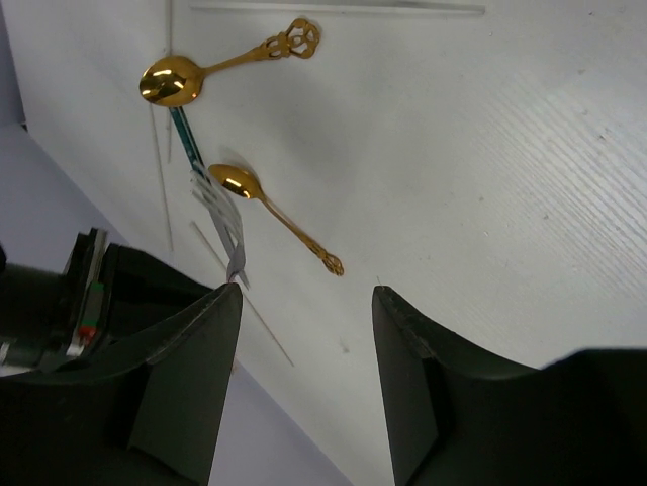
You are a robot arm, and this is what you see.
1. Measure the teal fork near column 185, row 134 to the spot at pixel column 16, row 194, straight line. Answer in a sentence.
It comes to 45cm.
2. i need the depth for the spoons near column 172, row 78
Answer in a sentence.
It's about 35cm away.
3. Could you tell me how far apart the spot at pixel column 154, row 198 and the spoons near column 172, row 78 really are? Answer in a sentence.
It's about 22cm.
4. Is the teal fork near column 185, row 134 more distant from the camera than 70cm?
no
5. Which is nearer to us in this shot, the spot at pixel column 146, row 209 or the spot at pixel column 210, row 126? Answer in a sentence.
It's the spot at pixel column 210, row 126.
